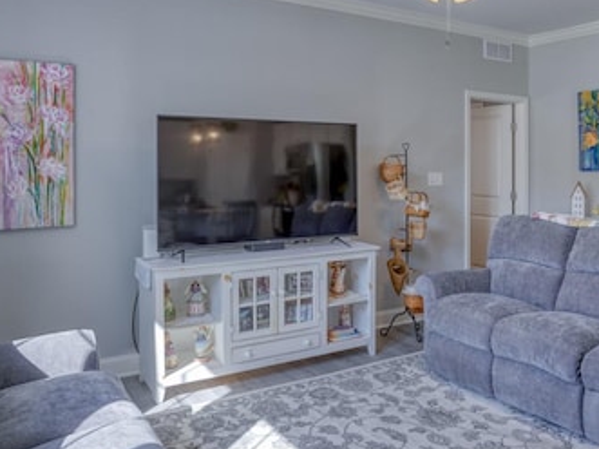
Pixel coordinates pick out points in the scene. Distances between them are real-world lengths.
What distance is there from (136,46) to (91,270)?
55.7 inches

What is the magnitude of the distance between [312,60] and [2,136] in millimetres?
2052

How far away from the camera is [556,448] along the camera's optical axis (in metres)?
2.73

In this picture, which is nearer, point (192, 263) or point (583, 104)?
point (192, 263)

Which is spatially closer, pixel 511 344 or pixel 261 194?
pixel 511 344

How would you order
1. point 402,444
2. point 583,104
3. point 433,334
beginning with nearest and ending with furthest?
1. point 402,444
2. point 433,334
3. point 583,104

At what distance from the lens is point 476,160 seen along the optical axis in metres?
5.94

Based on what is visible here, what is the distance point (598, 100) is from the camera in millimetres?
4784

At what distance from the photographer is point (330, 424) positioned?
3.11m

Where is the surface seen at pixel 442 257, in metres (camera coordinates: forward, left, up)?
(5.09, -1.26, -0.29)

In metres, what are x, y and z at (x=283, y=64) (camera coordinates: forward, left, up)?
(4.27, 0.11, 1.17)

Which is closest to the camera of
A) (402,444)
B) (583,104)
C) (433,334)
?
(402,444)

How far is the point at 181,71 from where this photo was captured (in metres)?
3.97

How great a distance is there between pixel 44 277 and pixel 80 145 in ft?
2.61

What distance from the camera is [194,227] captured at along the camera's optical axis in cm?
379

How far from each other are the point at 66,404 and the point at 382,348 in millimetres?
2538

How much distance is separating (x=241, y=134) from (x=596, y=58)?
10.7 ft

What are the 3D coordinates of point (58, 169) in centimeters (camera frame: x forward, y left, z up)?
(369, 138, 34)

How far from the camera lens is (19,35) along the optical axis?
11.7 feet

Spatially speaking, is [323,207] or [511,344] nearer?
[511,344]

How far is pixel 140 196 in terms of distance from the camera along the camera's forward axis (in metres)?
3.94

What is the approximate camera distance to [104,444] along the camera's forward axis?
1952 mm

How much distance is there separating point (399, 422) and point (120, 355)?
1867 millimetres
